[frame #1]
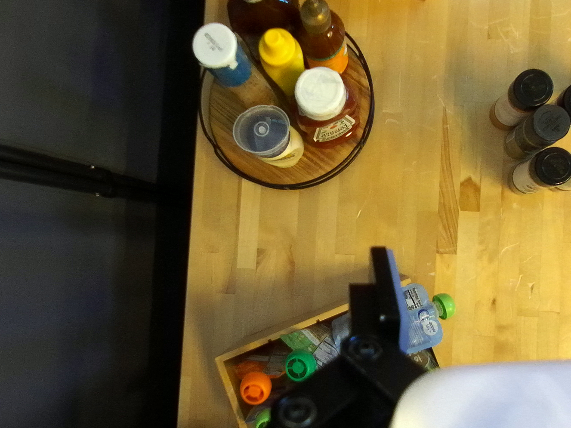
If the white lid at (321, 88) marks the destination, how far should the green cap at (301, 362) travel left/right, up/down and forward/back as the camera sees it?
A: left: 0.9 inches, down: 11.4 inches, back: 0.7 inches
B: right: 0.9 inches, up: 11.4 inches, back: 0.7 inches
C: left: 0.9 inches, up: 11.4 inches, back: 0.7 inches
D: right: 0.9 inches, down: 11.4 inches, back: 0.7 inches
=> B
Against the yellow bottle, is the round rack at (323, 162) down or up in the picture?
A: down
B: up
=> A
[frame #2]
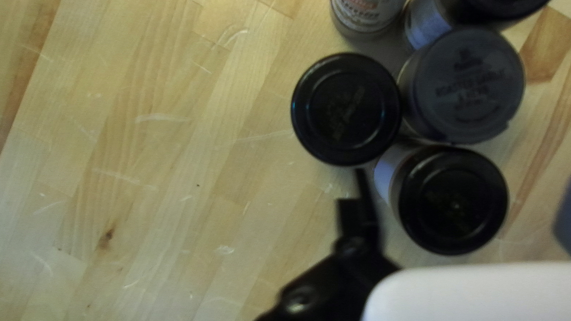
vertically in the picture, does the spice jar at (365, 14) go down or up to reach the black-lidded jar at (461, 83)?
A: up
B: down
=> B
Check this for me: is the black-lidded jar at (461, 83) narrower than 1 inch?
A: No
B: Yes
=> A
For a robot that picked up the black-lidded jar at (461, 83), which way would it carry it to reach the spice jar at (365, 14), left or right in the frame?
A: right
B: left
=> B
